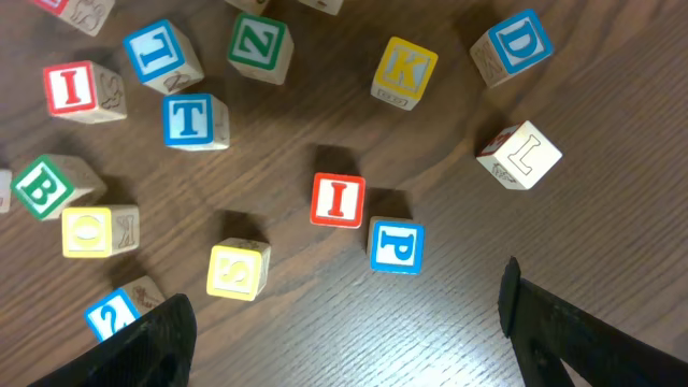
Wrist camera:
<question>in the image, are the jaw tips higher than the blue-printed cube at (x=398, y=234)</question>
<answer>No.</answer>
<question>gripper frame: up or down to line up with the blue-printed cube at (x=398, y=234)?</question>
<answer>Shift down.</answer>
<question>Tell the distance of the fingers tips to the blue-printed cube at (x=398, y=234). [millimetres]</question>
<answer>About 118 mm from the blue-printed cube at (x=398, y=234).</answer>
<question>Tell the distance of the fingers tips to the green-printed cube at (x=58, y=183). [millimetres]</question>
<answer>About 209 mm from the green-printed cube at (x=58, y=183).</answer>
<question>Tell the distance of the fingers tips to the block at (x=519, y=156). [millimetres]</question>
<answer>About 164 mm from the block at (x=519, y=156).</answer>
